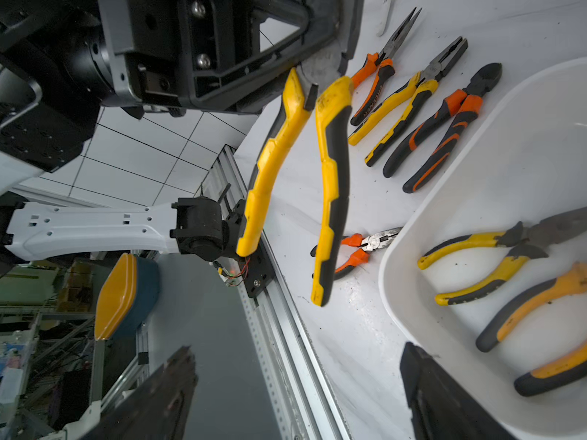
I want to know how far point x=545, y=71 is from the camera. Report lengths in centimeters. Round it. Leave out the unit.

19

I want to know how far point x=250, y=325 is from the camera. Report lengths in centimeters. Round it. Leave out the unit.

45

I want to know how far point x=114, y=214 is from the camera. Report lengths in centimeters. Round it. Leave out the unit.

36

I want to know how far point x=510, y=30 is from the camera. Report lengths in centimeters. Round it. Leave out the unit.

28

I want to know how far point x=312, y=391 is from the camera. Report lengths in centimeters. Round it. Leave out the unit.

34

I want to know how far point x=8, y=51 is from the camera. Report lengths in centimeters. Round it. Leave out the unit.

14

